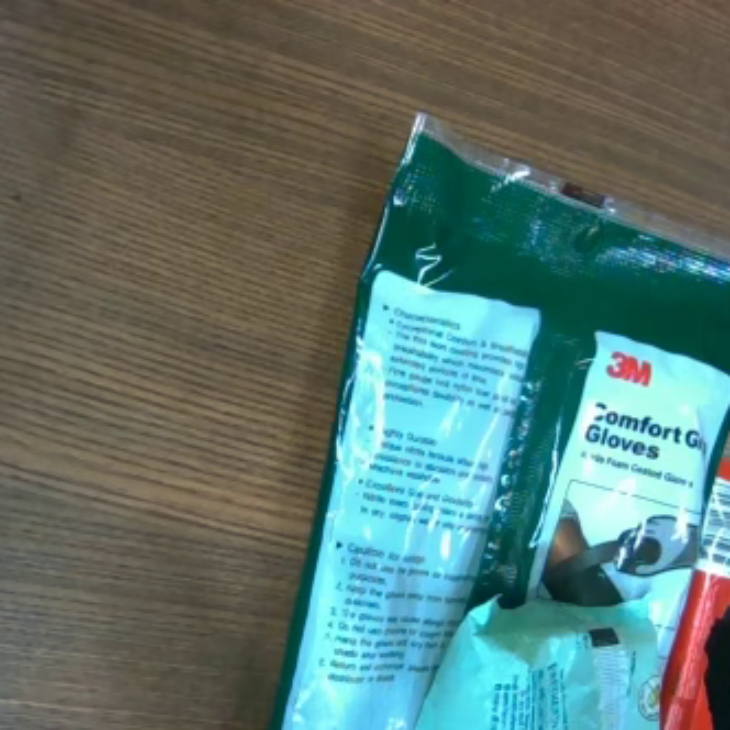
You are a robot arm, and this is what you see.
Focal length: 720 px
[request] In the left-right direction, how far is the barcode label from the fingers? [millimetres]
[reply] 131 mm to the right
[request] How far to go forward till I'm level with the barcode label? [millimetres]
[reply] 128 mm
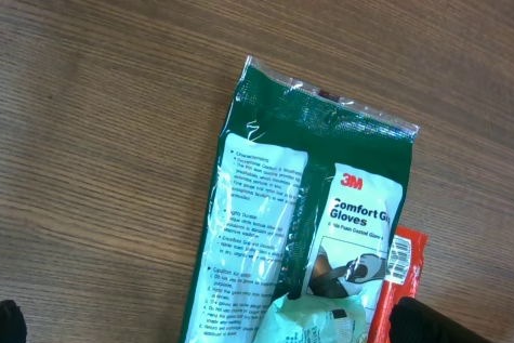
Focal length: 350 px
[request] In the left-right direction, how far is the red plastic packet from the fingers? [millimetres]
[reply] 141 mm to the right
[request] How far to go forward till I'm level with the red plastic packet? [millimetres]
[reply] 133 mm
